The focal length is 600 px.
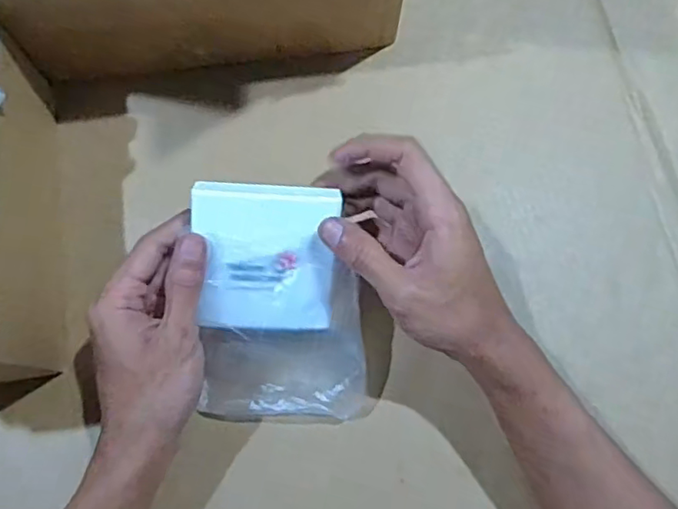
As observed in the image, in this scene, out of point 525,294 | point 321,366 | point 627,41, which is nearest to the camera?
point 321,366

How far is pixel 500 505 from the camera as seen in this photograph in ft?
1.261

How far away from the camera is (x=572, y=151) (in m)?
0.452

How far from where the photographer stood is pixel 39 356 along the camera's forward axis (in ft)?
1.319

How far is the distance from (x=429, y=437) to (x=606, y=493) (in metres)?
0.110

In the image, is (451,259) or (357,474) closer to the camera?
(451,259)

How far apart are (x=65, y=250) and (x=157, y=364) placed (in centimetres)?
14.9

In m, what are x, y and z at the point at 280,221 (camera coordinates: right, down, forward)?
(-0.034, -0.019, 0.351)

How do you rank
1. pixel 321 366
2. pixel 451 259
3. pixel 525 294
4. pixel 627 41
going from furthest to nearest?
1. pixel 627 41
2. pixel 525 294
3. pixel 321 366
4. pixel 451 259

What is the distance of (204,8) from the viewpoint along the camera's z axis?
407mm

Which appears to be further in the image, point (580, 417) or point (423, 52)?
point (423, 52)

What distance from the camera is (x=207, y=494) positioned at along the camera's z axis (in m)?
0.389

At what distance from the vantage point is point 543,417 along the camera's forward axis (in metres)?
0.335

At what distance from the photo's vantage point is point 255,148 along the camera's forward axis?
17.54 inches

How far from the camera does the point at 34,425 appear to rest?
391 mm

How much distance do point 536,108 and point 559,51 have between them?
2.09 inches

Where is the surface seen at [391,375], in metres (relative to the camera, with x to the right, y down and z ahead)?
(0.036, 0.082, 0.410)

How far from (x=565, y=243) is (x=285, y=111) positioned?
22.9 cm

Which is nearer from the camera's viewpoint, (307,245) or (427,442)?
(307,245)

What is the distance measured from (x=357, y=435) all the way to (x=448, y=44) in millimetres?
299

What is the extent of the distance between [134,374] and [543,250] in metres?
0.289

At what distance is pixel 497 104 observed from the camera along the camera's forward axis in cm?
45.7

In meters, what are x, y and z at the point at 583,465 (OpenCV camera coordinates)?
(0.133, 0.115, 0.328)
